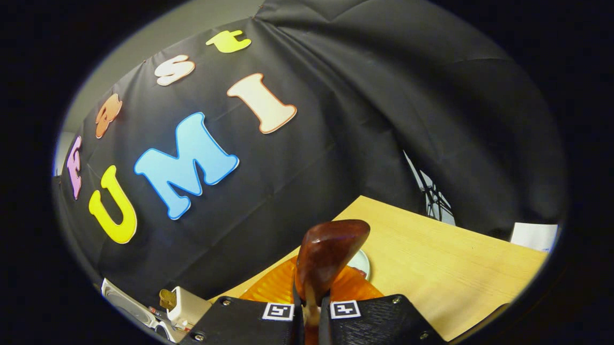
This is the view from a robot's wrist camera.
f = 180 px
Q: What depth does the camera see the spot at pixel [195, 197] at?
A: approx. 19.3 inches
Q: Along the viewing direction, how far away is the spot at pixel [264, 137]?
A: approx. 22.7 inches
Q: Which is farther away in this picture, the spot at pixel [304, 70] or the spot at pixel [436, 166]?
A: the spot at pixel [304, 70]
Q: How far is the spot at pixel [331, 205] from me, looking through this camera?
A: approx. 24.6 inches
